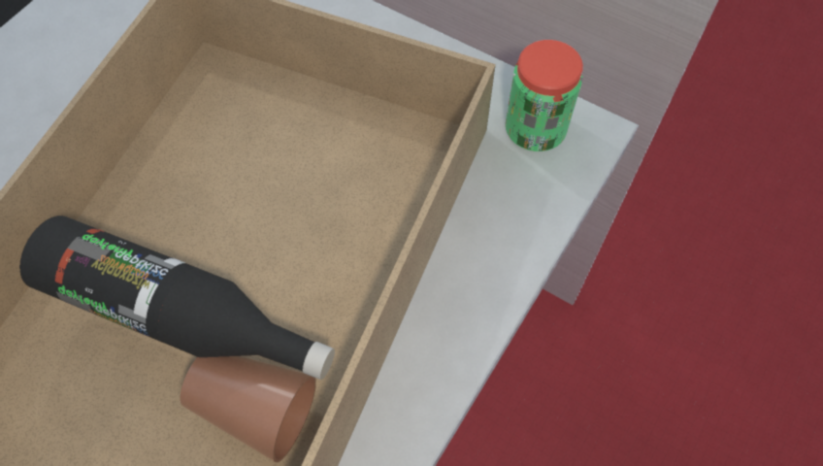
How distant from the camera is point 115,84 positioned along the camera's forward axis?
0.829 m

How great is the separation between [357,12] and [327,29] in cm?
16.4

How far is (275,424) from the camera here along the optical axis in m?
0.653

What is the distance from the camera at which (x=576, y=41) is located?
1066mm

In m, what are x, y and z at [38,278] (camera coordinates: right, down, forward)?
(-0.347, 0.042, 0.686)

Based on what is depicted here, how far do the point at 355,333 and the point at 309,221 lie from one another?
0.147 meters

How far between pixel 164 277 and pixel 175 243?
6.75 inches

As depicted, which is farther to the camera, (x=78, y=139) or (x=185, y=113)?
(x=185, y=113)

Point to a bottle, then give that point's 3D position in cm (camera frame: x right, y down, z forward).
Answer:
(159, 296), at (-22.5, 5.7, 65.8)

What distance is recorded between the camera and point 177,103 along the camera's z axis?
36.38 inches

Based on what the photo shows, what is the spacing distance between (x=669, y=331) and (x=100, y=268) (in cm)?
135.7

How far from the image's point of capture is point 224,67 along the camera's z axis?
95.1 cm

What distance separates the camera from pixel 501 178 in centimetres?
87.1

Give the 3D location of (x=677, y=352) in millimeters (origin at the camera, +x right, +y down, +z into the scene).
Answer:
(602, 271, 1667)

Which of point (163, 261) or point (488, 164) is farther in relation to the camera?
point (488, 164)

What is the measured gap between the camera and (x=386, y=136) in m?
0.897

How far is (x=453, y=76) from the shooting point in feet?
2.725

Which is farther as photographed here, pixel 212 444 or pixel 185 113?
pixel 185 113
